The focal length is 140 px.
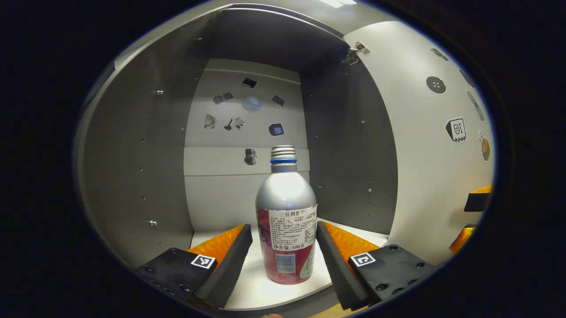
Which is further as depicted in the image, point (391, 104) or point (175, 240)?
point (391, 104)

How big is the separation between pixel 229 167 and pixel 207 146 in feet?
0.261

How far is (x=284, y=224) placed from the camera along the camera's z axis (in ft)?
0.376

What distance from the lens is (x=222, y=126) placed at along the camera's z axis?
13.10 inches

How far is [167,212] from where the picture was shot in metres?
0.143

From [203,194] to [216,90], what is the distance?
329mm

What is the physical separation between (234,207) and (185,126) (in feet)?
0.843

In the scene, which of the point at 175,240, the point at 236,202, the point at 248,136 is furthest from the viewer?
the point at 248,136

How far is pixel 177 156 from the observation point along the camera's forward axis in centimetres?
23.1

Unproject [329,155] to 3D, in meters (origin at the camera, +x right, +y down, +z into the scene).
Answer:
(0.125, -0.016, 0.360)

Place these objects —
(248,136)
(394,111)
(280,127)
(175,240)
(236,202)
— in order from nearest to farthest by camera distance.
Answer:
(175,240) → (394,111) → (236,202) → (248,136) → (280,127)

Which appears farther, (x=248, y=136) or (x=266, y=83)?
(x=266, y=83)

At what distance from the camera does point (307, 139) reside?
17.35 inches

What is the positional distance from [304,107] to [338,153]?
239 millimetres

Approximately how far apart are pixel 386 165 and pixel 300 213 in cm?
20.7

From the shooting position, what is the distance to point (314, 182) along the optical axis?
41.3 cm

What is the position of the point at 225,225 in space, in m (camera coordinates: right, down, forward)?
(-0.142, 0.185, 0.301)

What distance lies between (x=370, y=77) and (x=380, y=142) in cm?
16.6

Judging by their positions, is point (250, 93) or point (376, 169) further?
point (250, 93)

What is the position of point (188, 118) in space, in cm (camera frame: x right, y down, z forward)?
(-24.0, -12.5, 29.0)

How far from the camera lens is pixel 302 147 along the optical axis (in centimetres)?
43.4

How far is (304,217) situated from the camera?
11.8 cm

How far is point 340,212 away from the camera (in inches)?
12.53
